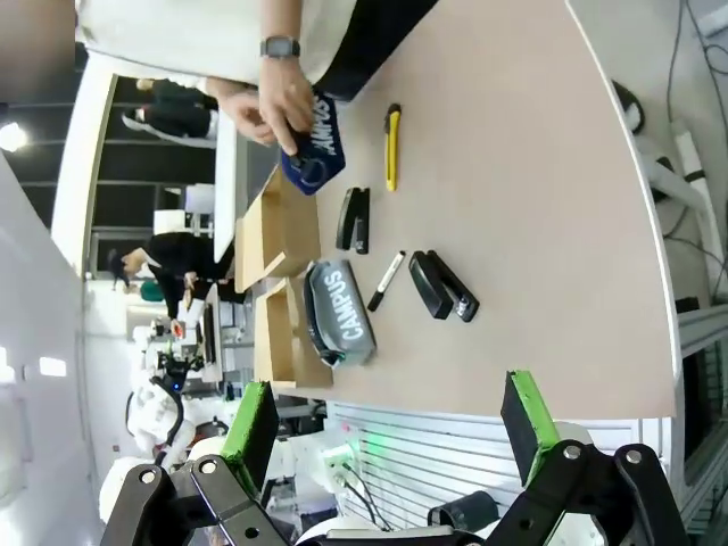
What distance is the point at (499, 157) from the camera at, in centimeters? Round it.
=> About 46 cm
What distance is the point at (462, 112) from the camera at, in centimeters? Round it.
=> About 51 cm
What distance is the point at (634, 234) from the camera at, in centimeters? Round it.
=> About 31 cm
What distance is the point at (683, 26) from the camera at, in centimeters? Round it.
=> About 86 cm
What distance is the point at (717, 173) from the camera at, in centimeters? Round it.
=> About 86 cm
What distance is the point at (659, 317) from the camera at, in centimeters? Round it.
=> About 29 cm
